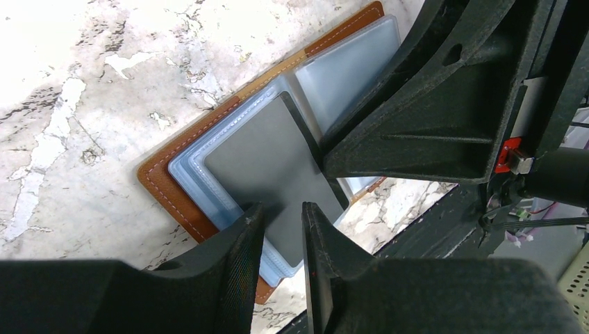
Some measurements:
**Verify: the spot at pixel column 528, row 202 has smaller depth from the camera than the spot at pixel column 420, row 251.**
no

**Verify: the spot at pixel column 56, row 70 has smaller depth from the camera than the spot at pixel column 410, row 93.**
yes

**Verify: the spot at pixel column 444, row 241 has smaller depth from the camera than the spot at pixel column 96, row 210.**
no

